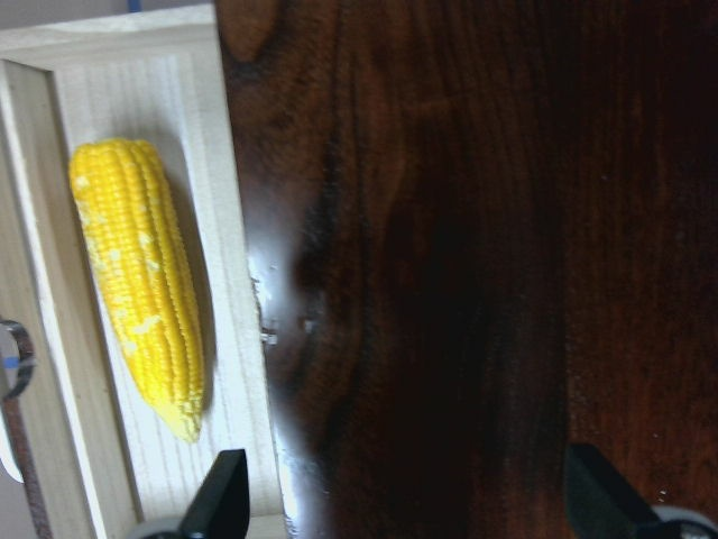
camera depth of the point at (284, 177): 23.2 cm
the point at (245, 121) camera range: 22.7 cm
Euclidean distance the point at (591, 131) to the point at (126, 283): 24.9 cm
